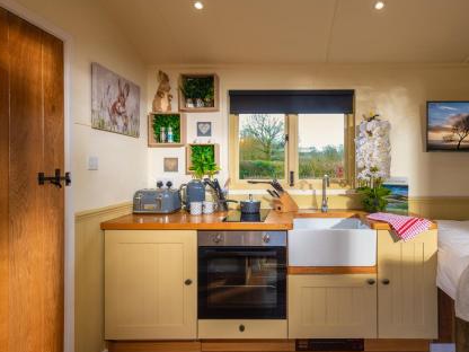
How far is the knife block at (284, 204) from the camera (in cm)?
264.6
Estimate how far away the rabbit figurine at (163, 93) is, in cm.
272.5
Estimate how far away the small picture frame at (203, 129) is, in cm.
278.7
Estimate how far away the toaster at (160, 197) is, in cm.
246.6
